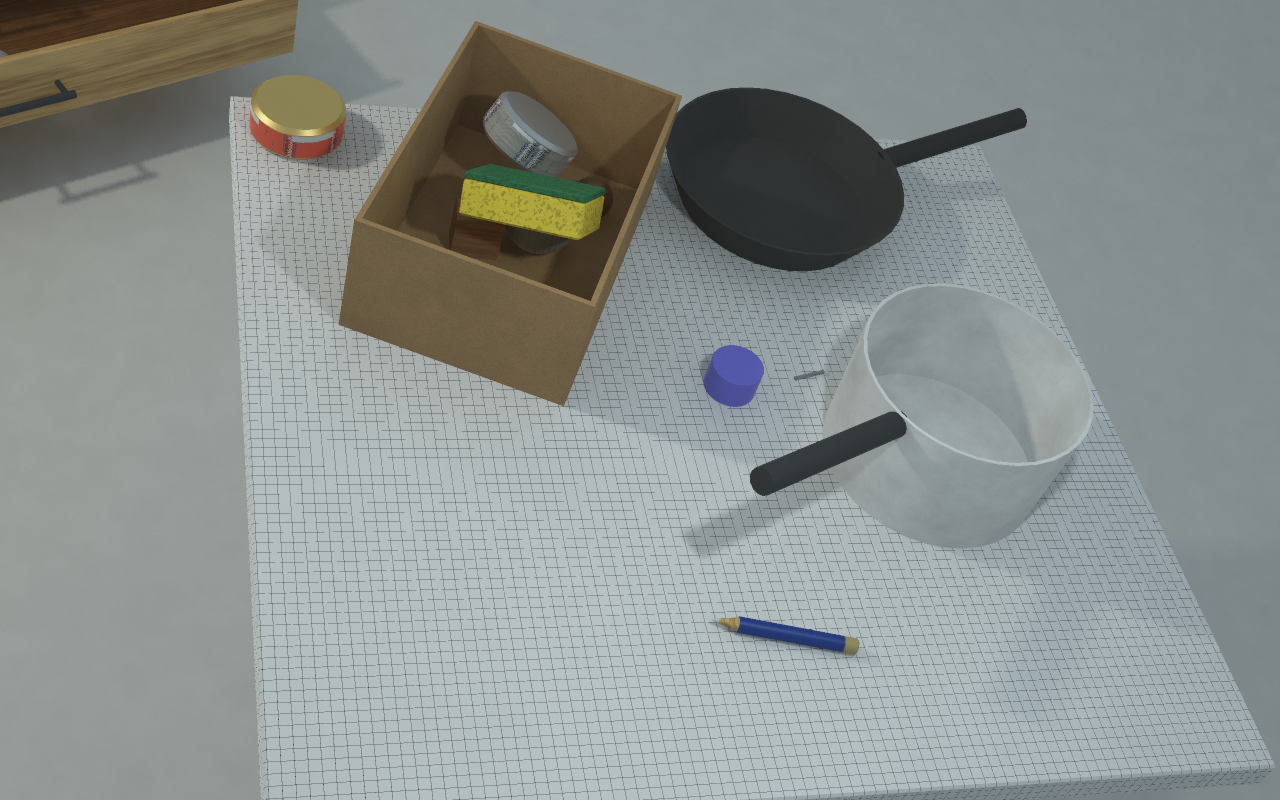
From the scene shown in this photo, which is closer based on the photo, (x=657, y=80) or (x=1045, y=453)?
(x=1045, y=453)

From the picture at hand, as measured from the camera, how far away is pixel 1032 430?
144.3cm

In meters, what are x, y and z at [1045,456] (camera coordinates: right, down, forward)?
(0.351, 0.049, 1.417)

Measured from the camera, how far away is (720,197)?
1589mm

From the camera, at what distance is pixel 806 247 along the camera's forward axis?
1571mm

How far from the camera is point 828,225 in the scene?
5.250ft

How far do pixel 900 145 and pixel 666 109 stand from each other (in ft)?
0.911

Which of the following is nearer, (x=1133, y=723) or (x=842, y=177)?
(x=1133, y=723)

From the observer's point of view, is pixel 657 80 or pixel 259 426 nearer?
pixel 259 426

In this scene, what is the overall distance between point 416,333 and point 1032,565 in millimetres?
550

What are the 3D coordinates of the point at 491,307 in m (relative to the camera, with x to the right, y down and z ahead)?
(-0.119, -0.074, 1.308)

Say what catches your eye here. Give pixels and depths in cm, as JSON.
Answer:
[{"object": "pot", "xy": [959, 397], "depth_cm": 148.3}]

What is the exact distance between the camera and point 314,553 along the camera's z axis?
3.975 ft

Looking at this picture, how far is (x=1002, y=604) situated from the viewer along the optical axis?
1.339 metres

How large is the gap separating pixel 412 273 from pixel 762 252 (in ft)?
1.190

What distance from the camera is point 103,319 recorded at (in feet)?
7.072

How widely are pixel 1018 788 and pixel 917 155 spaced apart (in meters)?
0.676

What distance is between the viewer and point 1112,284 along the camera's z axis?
2720 millimetres
